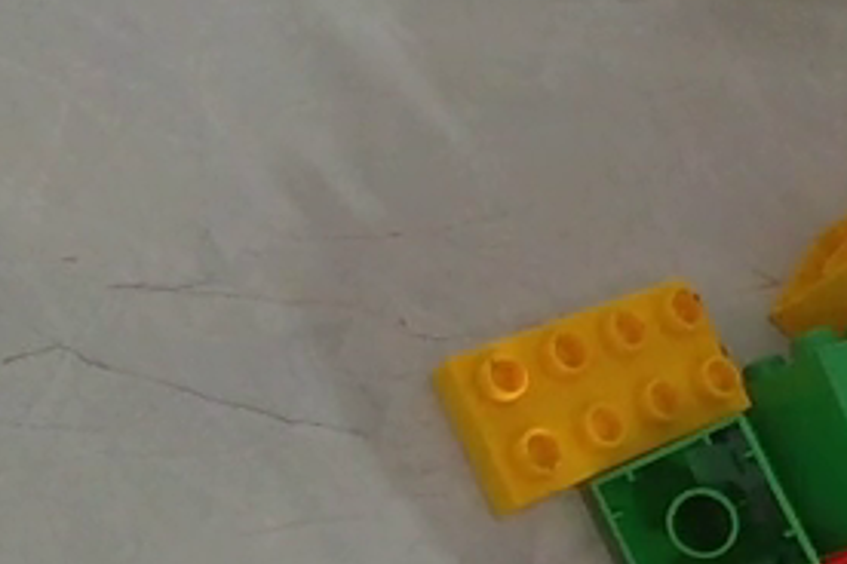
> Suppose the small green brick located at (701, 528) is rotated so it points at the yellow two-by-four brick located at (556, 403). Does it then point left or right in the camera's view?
left
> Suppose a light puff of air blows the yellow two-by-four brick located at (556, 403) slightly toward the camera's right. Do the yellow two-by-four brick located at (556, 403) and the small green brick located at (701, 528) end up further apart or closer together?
closer together
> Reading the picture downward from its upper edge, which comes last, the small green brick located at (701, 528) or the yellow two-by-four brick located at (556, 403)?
the small green brick
